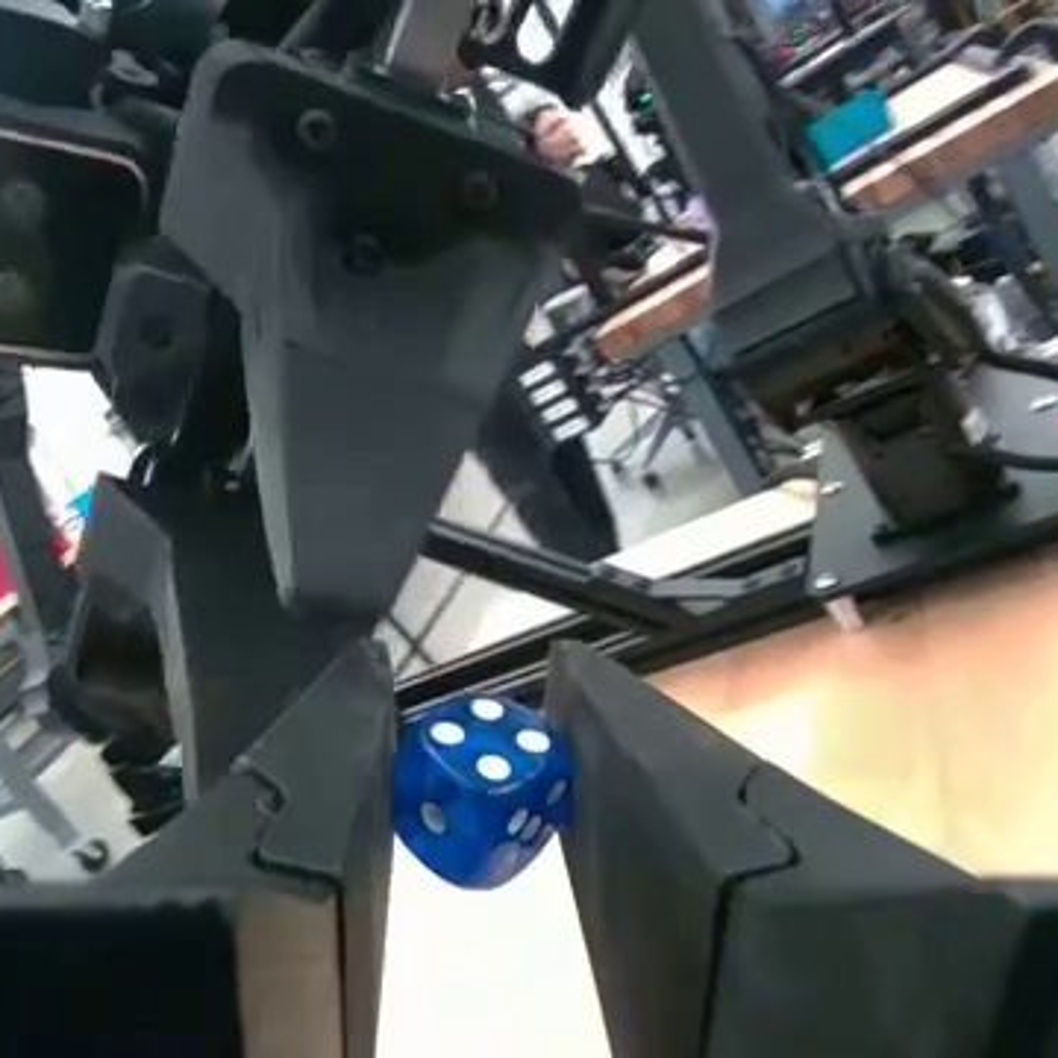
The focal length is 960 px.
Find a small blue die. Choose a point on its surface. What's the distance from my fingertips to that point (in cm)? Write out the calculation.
Where the fingertips would meet: at (483, 689), depth: about 10.9 cm
Small blue die: at (480, 794), depth: about 8.7 cm
Ahead = object depth - fingertip depth = 8.7 - 10.9 = -2.2 cm
Right of the fingertips: about -0.2 cm
Down from the fingertips: about 0.6 cm
Distance = sqrt(ahead^2 + right^2 + down^2) = sqrt((-2.2)^2 + (-0.2)^2 + 0.6^2) = 2.3 cm
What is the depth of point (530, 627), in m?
0.62
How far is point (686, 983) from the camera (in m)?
0.07
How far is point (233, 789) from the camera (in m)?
0.07
